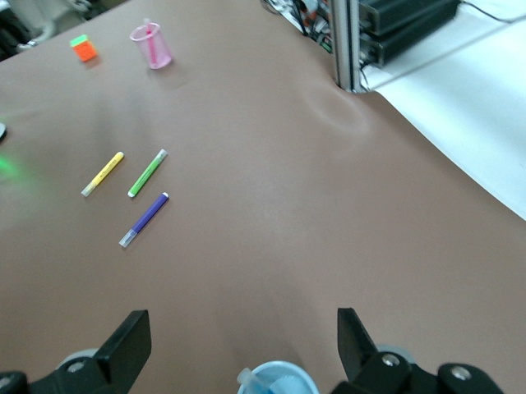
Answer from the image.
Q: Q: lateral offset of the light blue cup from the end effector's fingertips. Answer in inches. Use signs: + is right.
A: 1.5
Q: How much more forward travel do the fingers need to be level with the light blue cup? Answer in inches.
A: 7.9
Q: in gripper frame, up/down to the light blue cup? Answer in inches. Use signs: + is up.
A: -7.2
